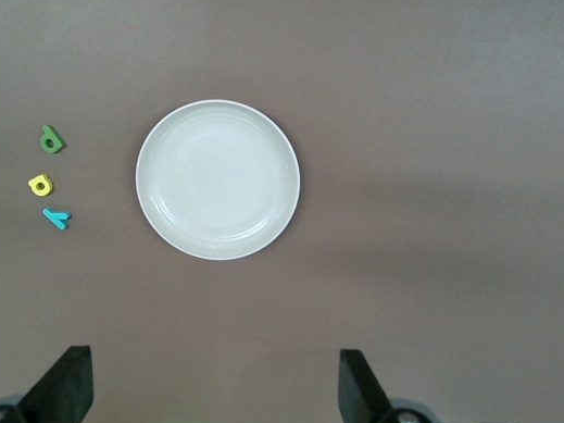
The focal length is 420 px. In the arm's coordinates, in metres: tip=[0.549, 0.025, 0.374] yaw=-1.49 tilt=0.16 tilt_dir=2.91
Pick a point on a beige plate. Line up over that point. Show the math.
Beige plate: pixel (217, 181)
Going straight down, the gripper lands at: (249, 174)
Offset right in the picture ≈ -0.040 m
Offset up in the picture ≈ -0.009 m
Picture right, in the arm's axes = (cos(yaw), sin(yaw)) = (cos(-1.49), sin(-1.49)) = (0.081, -0.997)
Picture up, in the arm's axes = (-sin(yaw), cos(yaw)) = (0.997, 0.081)
Move = offset right × picture right + offset up × picture up = -0.040 × (0.081, -0.997) + (-0.009) × (0.997, 0.081) = (-0.012, 0.039) m
Goal = tip + move = (0.549, 0.025) + (-0.012, 0.039) = (0.537, 0.064) m
Length of the move = √((-0.012)² + 0.039²) = 0.041 m
Lined up to begin with (within 0.02 m)? 0.041 ≥ 0.02, so no
